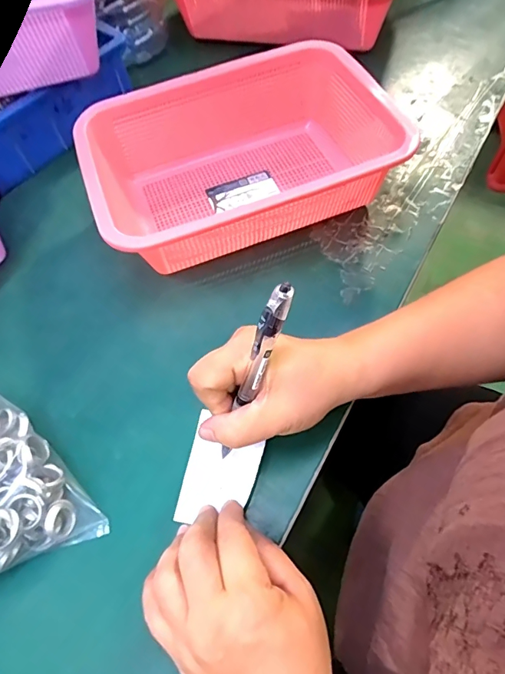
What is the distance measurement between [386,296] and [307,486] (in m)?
0.166

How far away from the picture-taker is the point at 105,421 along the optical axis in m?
0.327

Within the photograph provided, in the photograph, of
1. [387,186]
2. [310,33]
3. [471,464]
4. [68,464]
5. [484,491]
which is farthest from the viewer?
[310,33]

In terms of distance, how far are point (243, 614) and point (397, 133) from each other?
1.158 feet

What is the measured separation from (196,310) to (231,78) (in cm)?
24.9

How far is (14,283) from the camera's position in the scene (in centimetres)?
39.3

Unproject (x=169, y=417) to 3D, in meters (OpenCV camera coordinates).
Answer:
(-0.062, 0.060, 0.324)

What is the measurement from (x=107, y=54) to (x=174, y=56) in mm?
145

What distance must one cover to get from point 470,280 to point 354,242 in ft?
0.370

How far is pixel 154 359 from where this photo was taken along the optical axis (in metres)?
0.346

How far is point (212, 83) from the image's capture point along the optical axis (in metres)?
0.433

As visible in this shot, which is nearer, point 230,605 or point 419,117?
point 230,605

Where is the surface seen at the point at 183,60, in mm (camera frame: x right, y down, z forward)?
(-92, -366, 573)

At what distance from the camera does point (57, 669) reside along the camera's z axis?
253 mm

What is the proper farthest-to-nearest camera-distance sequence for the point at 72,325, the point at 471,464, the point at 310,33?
the point at 310,33 > the point at 72,325 > the point at 471,464

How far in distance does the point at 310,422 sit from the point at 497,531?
0.364ft

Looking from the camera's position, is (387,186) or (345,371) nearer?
(345,371)

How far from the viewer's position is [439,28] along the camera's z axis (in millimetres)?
536

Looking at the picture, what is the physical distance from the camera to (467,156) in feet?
1.416

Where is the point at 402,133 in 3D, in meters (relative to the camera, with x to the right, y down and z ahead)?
(0.120, -0.162, 0.346)

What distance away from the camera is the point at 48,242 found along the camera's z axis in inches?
16.30

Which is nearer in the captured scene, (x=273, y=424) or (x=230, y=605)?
(x=230, y=605)

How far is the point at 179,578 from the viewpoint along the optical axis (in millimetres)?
234
